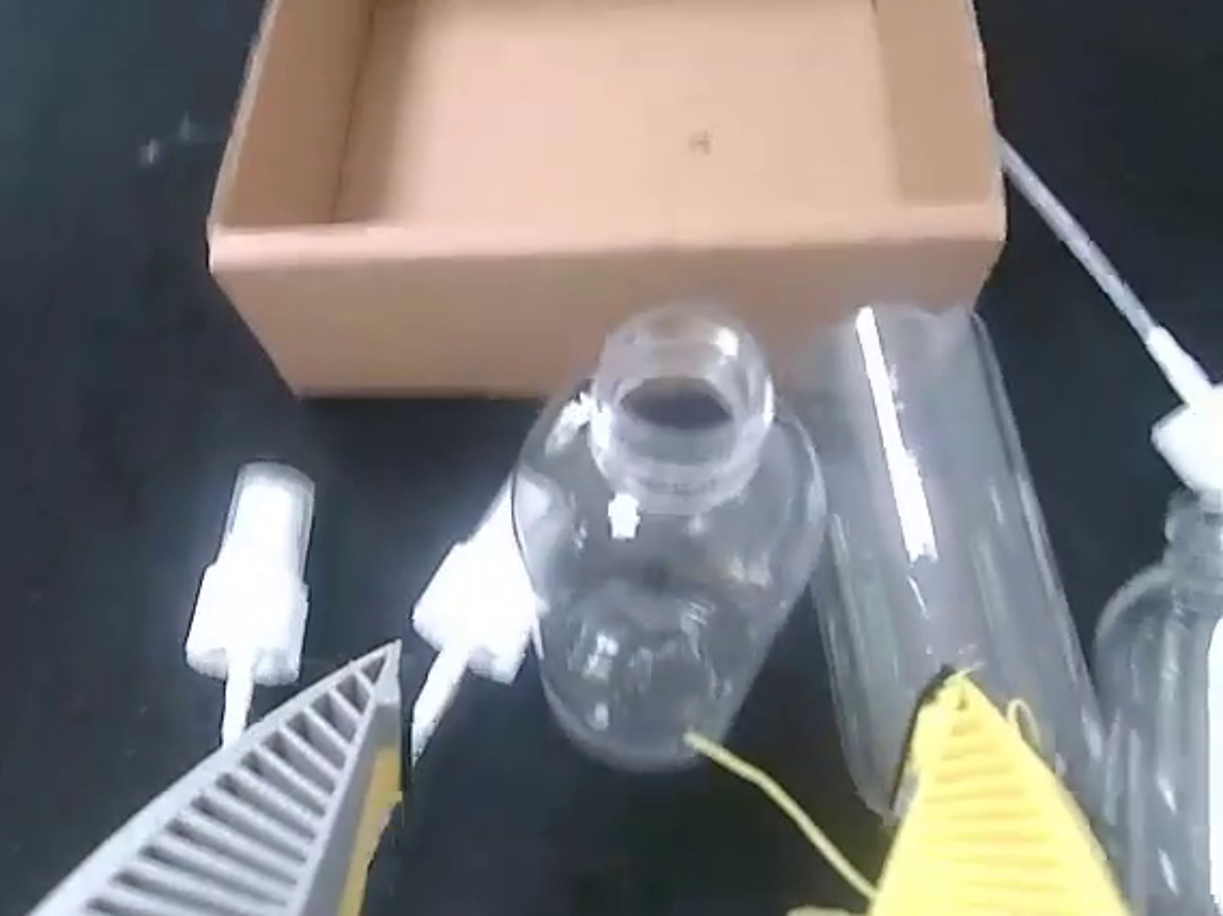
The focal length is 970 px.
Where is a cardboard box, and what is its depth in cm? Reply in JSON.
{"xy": [465, 183], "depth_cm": 27.3}
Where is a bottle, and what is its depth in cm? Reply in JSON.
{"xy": [933, 581], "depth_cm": 16.8}
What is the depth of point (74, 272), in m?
0.29
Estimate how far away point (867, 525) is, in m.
0.18
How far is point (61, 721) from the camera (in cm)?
22.9
